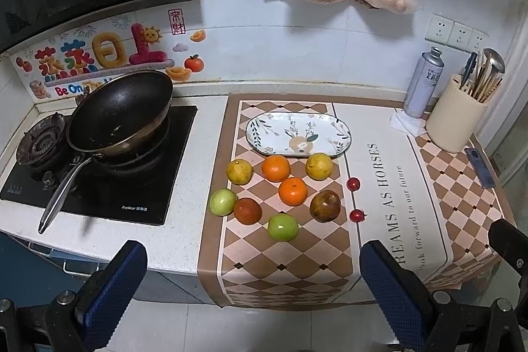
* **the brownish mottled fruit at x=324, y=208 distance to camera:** 494 millimetres
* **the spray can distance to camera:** 574 millimetres
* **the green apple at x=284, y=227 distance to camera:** 480 millimetres
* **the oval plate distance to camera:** 680 millimetres
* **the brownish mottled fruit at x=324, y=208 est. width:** 67 millimetres
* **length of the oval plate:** 277 millimetres
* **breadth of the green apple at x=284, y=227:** 60 millimetres
